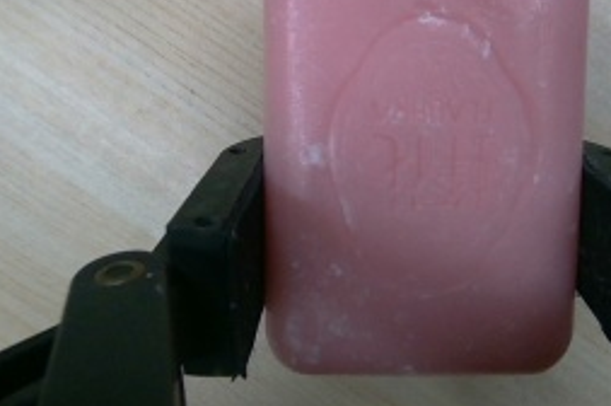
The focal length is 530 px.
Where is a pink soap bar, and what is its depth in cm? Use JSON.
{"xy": [428, 3], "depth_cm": 7.7}
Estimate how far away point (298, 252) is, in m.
0.083
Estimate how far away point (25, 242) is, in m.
0.126
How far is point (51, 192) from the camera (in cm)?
12.5
